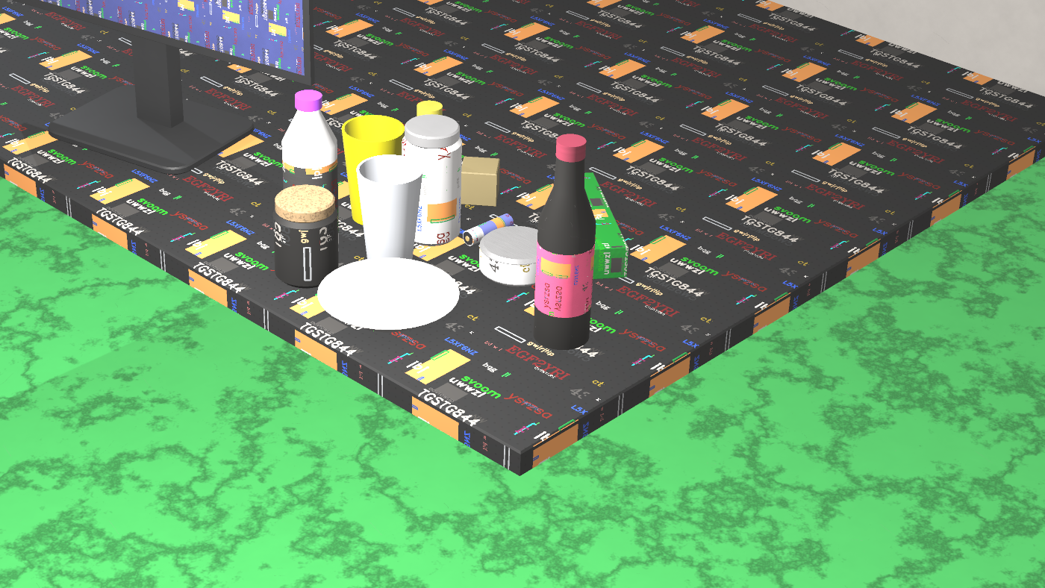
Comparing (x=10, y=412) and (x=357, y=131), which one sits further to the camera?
(x=10, y=412)

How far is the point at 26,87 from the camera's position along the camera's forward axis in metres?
2.55

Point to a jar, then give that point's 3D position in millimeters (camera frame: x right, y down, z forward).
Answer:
(438, 176), at (-94, -132, 2166)

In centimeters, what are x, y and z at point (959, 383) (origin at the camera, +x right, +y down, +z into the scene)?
(74.6, 15.4, 329.2)

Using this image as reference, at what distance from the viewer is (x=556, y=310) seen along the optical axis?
2010 millimetres

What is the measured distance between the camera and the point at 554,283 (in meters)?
1.99

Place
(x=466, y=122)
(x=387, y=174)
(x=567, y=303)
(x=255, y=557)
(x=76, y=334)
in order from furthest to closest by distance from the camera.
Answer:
(x=76, y=334)
(x=255, y=557)
(x=466, y=122)
(x=387, y=174)
(x=567, y=303)

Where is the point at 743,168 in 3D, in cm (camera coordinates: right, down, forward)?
(27.6, -15.8, 241.6)

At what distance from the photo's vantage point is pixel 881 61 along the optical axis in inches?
107.02

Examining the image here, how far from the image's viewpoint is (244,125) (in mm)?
2449

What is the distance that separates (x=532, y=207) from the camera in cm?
230.8

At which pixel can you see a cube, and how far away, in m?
(480,181), 2.289 m

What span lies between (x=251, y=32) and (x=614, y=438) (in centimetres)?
110.0

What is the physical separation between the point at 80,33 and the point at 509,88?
2.031ft

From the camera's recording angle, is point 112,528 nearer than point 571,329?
No

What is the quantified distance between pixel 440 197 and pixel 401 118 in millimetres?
353

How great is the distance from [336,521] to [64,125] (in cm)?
78.7

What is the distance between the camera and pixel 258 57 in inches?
90.37

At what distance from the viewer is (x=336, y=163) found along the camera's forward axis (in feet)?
7.08
